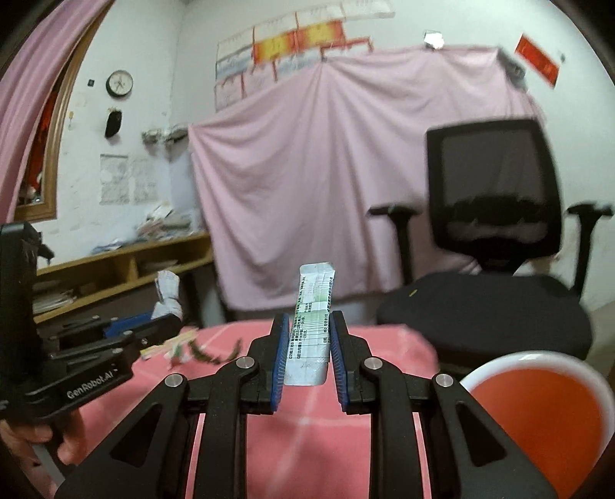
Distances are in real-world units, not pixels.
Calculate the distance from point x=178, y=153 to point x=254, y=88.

64.0cm

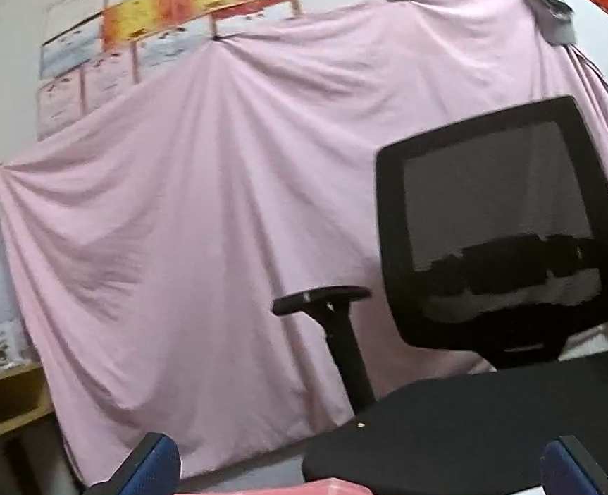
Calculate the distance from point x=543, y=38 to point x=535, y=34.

2.8cm

